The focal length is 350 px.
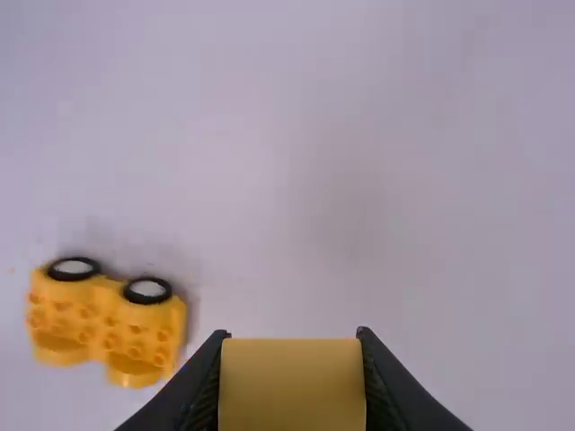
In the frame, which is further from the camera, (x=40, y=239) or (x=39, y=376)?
(x=39, y=376)

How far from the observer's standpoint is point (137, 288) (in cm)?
20.3

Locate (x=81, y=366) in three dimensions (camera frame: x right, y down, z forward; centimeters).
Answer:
(-14.4, 10.3, 24.3)

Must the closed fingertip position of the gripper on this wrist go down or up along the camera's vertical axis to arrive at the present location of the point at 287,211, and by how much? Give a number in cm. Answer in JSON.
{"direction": "up", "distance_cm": 3.9}

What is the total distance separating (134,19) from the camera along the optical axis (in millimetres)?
185

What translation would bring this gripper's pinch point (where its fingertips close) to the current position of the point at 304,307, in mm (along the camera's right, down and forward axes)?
(9, 17, 115)

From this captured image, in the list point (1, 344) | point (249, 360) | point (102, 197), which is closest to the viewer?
point (249, 360)

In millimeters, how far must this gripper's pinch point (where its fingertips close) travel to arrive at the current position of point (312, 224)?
108

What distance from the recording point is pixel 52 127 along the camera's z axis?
20.5 centimetres

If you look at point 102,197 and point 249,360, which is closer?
point 249,360

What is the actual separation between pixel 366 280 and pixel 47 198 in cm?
20.0

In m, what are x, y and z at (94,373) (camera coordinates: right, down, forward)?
(-0.135, 0.107, 0.243)

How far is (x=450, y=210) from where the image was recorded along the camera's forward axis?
186 mm

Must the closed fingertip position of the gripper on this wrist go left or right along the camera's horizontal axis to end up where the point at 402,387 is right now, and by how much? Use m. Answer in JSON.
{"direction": "right", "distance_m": 0.020}

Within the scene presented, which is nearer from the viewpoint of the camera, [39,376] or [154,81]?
[154,81]

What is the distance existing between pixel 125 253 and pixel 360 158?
15.2 centimetres

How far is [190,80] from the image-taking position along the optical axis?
0.19 meters

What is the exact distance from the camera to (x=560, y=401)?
0.20m

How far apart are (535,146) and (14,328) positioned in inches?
13.36

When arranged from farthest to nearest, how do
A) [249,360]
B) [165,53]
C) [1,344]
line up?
[1,344] > [165,53] > [249,360]

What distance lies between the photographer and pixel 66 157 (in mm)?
208

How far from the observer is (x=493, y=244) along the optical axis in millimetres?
187

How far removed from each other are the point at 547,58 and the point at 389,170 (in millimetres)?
87

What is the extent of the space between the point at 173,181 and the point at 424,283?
0.15m

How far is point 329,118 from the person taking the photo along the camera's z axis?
18.3 cm

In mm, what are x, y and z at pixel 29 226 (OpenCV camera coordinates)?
(-166, 4, 222)
